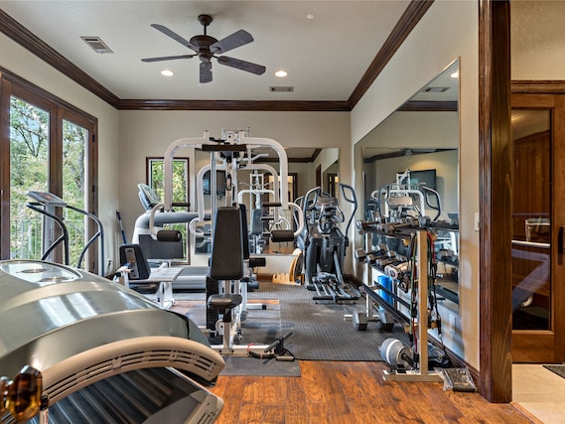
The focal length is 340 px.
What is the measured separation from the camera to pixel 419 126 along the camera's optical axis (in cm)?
312

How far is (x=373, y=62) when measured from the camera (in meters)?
4.14

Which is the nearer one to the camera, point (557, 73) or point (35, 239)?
point (557, 73)

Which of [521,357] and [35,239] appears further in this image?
[35,239]

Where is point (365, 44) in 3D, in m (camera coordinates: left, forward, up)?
(-0.91, 3.73, 1.83)

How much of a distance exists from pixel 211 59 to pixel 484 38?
2.62m

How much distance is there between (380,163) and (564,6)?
210cm

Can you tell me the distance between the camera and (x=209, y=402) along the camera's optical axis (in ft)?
2.53

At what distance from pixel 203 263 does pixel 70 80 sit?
323 centimetres

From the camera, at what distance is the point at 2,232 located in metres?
3.08

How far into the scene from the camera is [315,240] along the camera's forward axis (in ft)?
14.3

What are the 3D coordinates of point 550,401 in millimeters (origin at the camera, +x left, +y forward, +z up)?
(-1618, 2097, -1146)

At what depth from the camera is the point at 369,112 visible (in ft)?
15.1

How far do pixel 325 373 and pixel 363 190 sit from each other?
312cm

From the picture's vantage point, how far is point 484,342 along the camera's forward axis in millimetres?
2081

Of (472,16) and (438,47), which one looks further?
(438,47)

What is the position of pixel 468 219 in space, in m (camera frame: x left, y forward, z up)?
(-1.23, 2.29, -0.05)

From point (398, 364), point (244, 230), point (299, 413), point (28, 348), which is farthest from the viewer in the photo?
point (244, 230)

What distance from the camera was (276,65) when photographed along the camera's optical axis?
4.22 meters

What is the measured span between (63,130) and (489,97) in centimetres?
455

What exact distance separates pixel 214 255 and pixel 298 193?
11.2 feet

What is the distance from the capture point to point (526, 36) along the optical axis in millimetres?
2568

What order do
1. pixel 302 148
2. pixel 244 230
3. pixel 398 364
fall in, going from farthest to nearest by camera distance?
pixel 302 148
pixel 244 230
pixel 398 364
